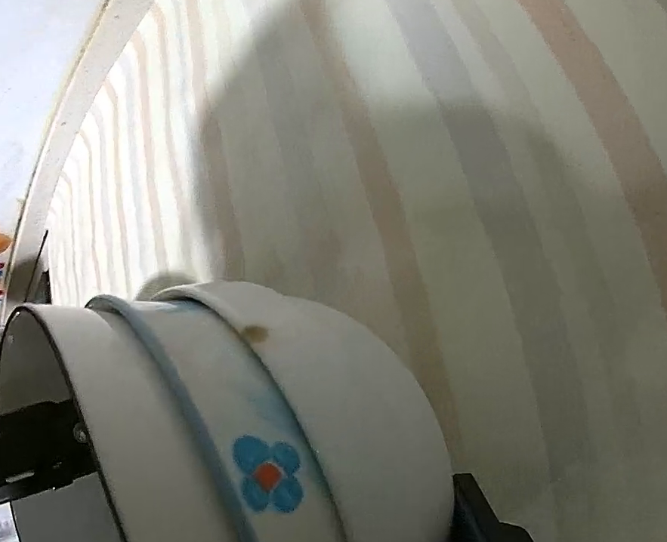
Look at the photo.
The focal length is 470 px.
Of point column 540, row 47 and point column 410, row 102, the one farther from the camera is point column 410, row 102.
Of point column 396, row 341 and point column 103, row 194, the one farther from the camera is point column 103, row 194.
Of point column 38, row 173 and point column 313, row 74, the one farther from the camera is point column 38, row 173.
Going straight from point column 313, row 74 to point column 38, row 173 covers 438 mm.
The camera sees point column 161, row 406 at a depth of 63 mm.
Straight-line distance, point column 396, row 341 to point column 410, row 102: 80 mm.
